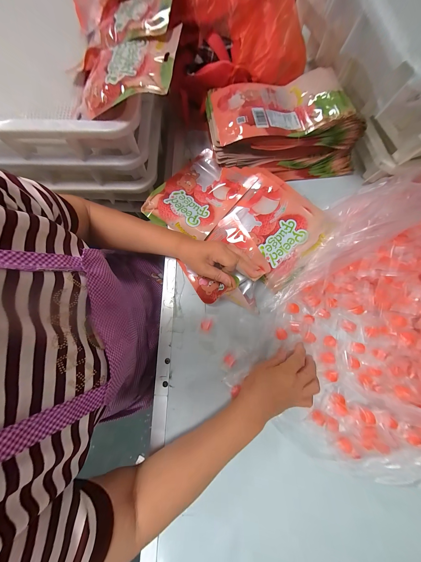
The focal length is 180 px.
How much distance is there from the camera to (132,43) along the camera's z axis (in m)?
0.261

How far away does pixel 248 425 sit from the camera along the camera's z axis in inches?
10.41

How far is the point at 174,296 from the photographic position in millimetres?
364

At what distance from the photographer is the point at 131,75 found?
0.242m

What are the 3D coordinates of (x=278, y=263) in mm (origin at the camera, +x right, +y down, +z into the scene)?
(132, -33, 350)

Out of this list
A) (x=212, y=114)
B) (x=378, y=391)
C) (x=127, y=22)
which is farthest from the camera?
(x=212, y=114)

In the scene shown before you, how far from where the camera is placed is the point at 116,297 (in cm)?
25.8

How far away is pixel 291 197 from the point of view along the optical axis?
358 millimetres

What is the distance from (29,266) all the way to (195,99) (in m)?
0.490

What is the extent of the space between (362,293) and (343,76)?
0.428 m

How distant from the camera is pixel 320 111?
1.129 feet

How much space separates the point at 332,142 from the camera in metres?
0.365

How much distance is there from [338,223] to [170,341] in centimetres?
37.9

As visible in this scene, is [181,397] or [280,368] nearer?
[280,368]

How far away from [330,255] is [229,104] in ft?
1.195

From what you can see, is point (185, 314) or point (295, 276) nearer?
point (295, 276)

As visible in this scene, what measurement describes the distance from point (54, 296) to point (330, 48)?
68.3 cm

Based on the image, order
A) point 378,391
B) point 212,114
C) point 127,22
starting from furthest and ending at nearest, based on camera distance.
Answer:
1. point 212,114
2. point 378,391
3. point 127,22

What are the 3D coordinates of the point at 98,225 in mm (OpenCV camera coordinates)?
(-201, -99, 323)

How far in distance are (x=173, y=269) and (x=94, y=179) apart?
251 millimetres

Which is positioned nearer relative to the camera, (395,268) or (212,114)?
(395,268)

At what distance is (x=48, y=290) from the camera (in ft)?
0.603

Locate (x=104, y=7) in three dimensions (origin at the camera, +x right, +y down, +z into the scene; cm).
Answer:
(-17.5, -45.1, 29.8)
